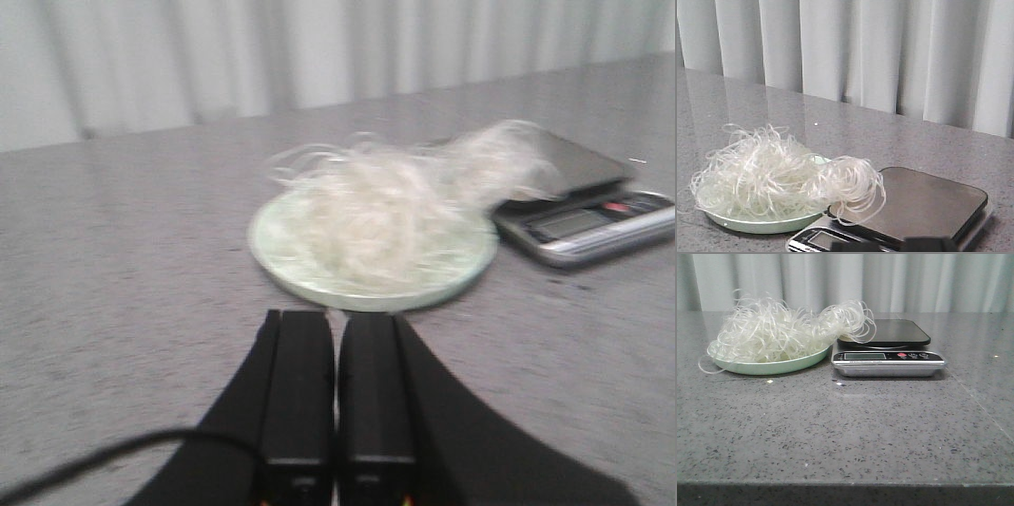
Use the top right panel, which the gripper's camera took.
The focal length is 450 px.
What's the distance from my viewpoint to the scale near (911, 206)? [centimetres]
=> 46.4 cm
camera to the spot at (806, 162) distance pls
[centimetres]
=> 50.1 cm
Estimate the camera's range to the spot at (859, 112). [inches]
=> 33.9 in
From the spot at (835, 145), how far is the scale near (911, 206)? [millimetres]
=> 272 mm
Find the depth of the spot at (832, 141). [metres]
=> 0.729 m
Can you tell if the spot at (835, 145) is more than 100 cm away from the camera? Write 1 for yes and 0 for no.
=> 0
